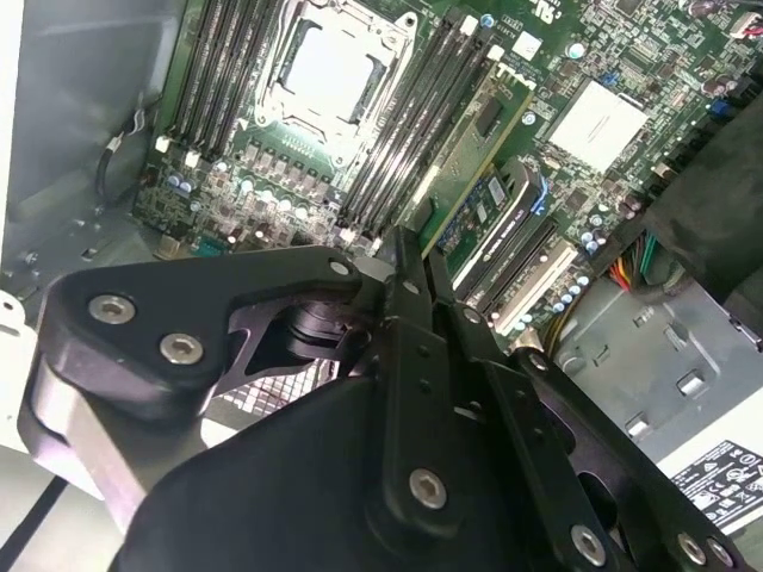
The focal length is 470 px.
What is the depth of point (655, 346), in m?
0.279
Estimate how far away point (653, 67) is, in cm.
27.5
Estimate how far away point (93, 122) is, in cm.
24.3
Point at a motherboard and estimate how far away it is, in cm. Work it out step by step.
Pixel: (388, 116)
Edge pixels: (146, 169), (672, 169)
Size in the image = 672 - 146 = 526 px
True size ≈ 35.2 cm
Depth = focal length × true size / size in the image = 470 × 35.2 / 526 = 31.5 cm
